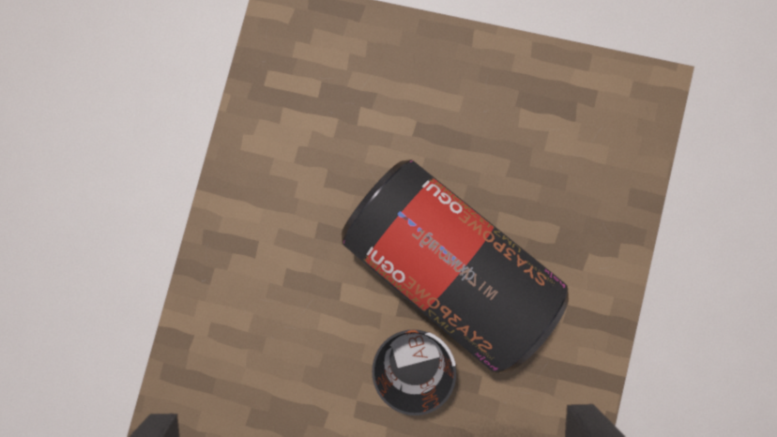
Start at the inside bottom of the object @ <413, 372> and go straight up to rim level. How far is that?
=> 3.5 cm
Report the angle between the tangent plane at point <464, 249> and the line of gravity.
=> 73°
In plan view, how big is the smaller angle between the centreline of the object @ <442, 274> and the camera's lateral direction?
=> 40°
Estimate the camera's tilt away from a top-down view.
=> 5°
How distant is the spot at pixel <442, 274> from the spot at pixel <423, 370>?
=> 8.6 cm
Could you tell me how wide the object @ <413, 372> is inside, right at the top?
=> 4.5 cm
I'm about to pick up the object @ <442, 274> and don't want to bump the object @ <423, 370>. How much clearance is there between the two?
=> 0.5 cm
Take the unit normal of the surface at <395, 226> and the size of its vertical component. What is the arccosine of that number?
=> 9°
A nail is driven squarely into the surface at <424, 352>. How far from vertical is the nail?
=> 0°
